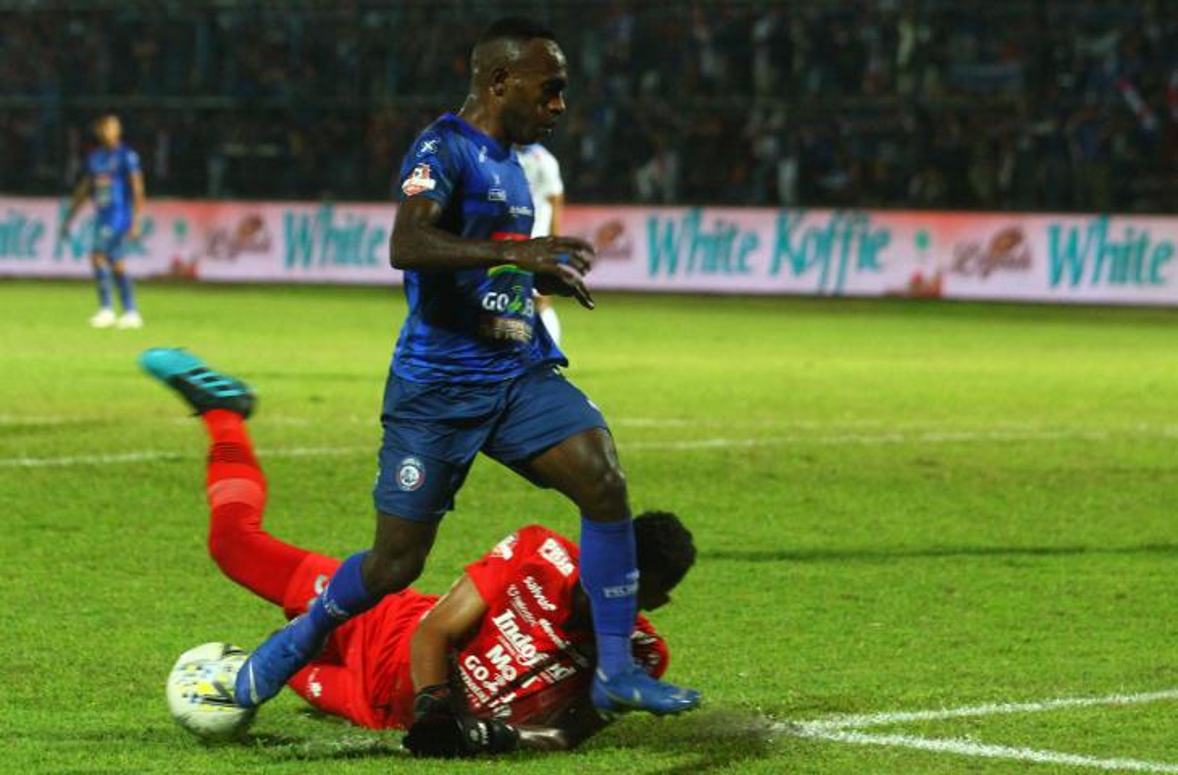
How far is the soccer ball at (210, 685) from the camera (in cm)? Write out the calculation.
Edges: (210, 641), (210, 739)
Actual span ≈ 24.7 cm
Apparent span = 739 - 641 = 98 px
Focal length ≈ 4470 px
Distance from the camera = focal length · actual span / apparent span = 4470 · 24.7 / 98 = 1126.6 cm
